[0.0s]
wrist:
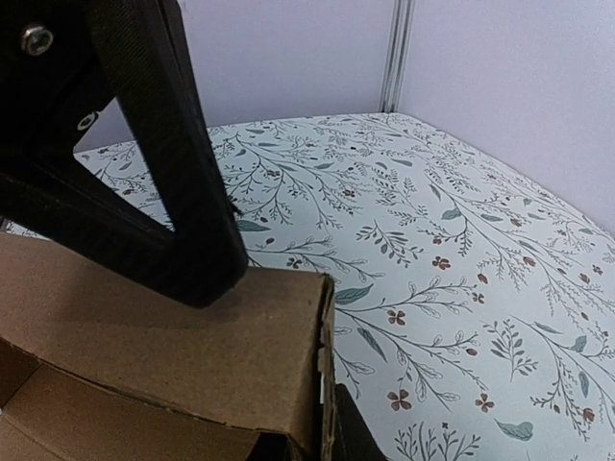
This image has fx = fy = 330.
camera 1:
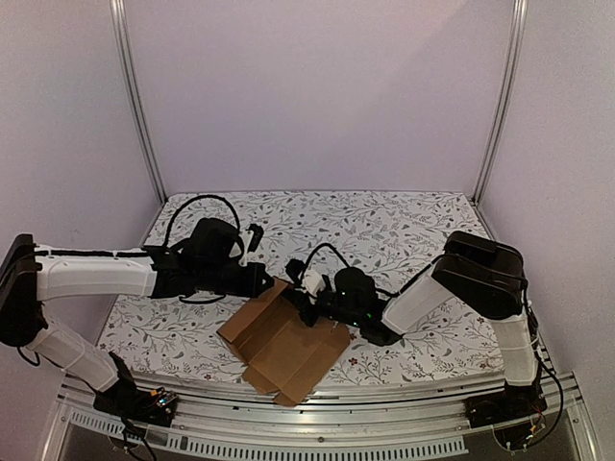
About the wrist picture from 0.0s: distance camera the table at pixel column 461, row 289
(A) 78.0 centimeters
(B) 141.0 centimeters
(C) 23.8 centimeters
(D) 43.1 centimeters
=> C
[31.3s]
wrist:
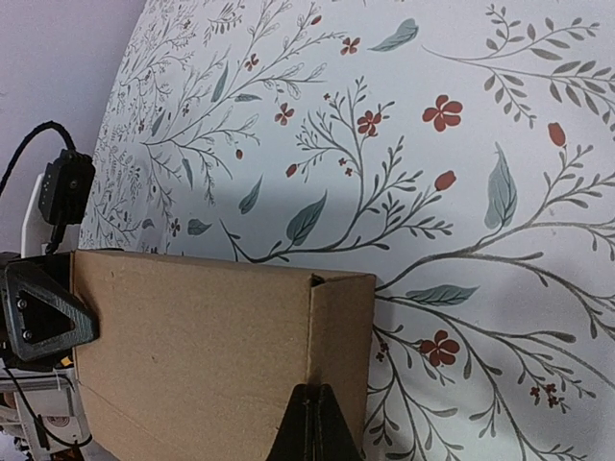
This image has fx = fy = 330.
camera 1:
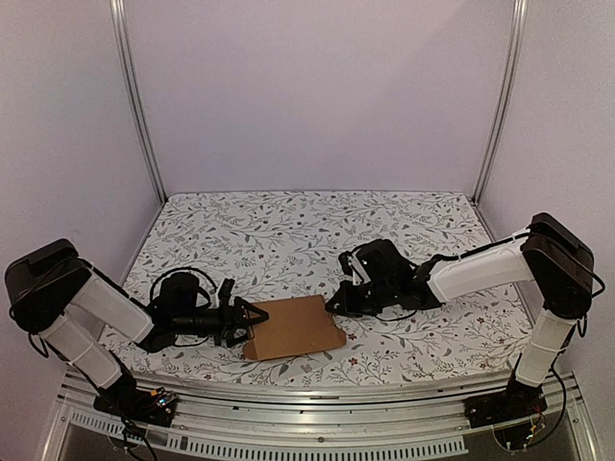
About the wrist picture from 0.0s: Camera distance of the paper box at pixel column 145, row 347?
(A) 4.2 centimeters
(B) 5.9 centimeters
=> B
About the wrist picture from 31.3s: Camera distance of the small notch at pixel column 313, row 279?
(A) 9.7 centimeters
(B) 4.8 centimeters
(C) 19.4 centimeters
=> A
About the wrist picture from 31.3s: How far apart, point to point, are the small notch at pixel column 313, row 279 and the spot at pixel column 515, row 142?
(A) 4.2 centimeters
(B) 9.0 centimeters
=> B
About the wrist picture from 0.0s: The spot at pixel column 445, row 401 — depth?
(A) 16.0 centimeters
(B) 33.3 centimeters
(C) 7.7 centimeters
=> A
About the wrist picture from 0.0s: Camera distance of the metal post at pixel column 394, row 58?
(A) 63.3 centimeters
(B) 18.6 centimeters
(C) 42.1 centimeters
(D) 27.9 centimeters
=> A
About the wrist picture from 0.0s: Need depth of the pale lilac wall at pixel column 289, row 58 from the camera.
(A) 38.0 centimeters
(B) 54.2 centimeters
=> B
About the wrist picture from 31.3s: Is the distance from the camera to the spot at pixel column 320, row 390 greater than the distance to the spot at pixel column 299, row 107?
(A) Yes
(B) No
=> B
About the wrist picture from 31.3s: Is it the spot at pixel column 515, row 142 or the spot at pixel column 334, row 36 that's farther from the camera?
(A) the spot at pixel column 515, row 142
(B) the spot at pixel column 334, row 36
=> B
